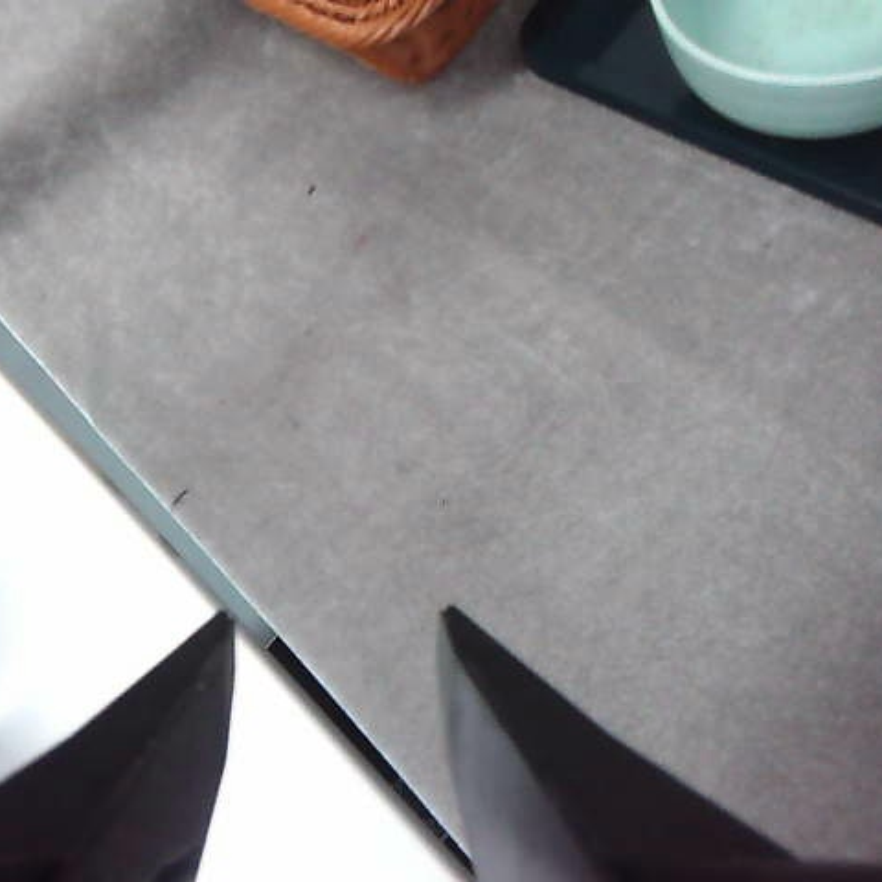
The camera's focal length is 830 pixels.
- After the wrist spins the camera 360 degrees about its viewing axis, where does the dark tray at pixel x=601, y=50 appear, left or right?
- right
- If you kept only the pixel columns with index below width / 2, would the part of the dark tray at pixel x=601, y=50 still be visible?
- no
